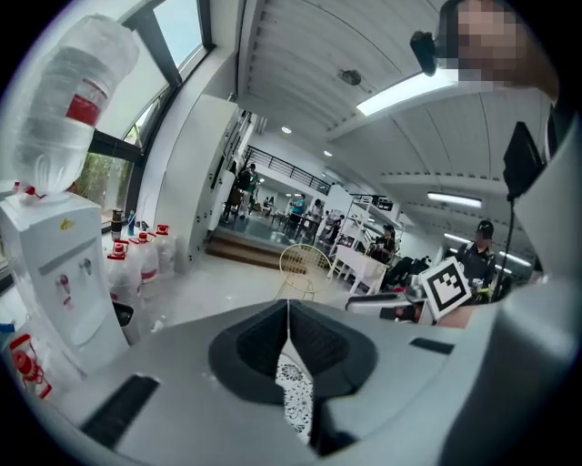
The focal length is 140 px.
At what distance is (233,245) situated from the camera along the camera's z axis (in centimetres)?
229.2

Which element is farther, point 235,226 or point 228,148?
point 235,226

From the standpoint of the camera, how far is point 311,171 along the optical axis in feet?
15.59

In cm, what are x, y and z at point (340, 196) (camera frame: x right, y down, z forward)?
(174.5, -128.5, 445.5)

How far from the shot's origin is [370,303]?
0.17m

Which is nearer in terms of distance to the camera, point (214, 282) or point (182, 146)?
point (182, 146)

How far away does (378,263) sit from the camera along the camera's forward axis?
2119mm

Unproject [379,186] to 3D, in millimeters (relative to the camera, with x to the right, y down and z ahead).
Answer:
(2525, -1334, 3342)

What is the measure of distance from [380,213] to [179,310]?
4.01 metres

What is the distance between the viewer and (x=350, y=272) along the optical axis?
3.06 m

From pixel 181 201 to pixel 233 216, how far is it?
2.87 metres

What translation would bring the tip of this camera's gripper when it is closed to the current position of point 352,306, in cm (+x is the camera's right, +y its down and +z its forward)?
(8.9, 5.9, 7.8)

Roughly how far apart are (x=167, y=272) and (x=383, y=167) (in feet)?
14.34

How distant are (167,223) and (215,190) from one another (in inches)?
30.66

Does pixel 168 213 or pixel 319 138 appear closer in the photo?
pixel 168 213

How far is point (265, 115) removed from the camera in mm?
2080

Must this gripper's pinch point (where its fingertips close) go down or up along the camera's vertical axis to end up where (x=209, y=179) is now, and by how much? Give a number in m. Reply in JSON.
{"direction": "up", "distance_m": 0.609}

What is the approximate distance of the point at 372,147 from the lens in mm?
2299

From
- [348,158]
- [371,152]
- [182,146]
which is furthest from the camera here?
[348,158]

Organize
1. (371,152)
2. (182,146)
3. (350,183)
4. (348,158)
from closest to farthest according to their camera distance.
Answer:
(182,146) < (371,152) < (348,158) < (350,183)

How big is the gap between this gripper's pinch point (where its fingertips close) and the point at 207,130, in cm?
154.3

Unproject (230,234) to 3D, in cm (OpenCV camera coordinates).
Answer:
(-110.5, 1.3, 246.1)

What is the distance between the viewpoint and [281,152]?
15.167ft

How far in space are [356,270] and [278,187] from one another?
13.045 feet

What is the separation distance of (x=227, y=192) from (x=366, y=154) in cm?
302.7

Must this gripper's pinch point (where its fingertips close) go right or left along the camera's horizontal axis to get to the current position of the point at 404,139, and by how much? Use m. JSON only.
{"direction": "right", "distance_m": 1.910}

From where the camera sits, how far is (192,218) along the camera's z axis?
1158mm
